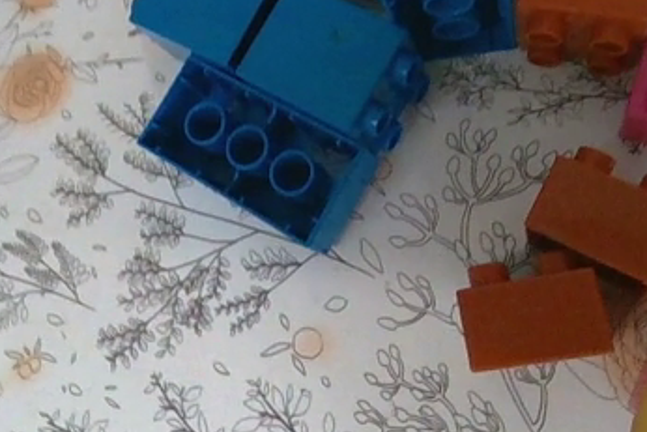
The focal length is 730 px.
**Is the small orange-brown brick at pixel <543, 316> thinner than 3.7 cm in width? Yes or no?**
Yes.

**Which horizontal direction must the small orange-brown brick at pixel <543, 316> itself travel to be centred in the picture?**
Left.

